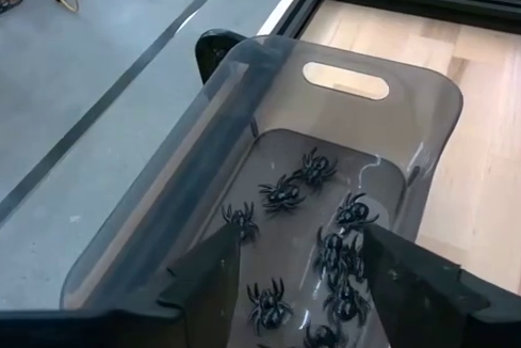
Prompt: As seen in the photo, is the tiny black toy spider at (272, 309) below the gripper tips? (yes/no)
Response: yes

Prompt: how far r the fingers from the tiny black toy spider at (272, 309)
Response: 11.8 centimeters

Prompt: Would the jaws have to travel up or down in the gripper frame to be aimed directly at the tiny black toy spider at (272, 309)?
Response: down

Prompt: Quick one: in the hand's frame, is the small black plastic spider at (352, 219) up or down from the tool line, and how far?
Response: down 5.1 centimeters

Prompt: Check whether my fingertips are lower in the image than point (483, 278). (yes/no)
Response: no

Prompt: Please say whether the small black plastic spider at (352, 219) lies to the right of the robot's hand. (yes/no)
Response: yes

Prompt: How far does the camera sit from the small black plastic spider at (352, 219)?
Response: 23.6 centimeters

